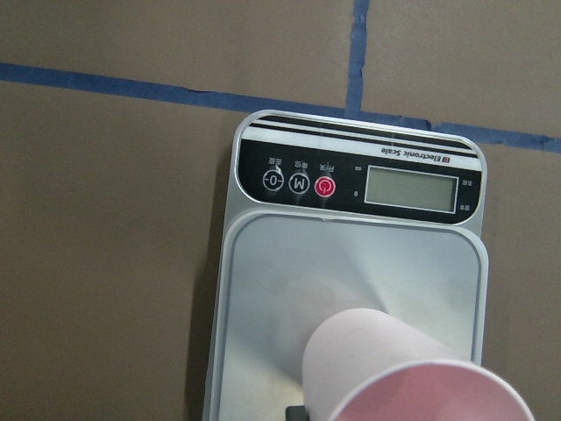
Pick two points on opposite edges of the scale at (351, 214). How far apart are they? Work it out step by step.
Actual span ≈ 14.2 cm
Edge pixels: (221, 263), (484, 292)
Apparent span = √((484 − 221)² + (292 − 263)²) = 265 px
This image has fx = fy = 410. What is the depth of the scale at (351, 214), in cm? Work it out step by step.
Distance from the camera = focal length × actual span / apparent span = 410 × 14.2 / 265 = 22.0 cm
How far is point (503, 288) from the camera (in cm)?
26.0
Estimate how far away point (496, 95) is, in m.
0.259
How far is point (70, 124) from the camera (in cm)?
23.3
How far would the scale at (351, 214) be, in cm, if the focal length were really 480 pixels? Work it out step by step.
Distance from the camera = focal length × actual span / apparent span = 480 × 14.2 / 265 = 25.7 cm
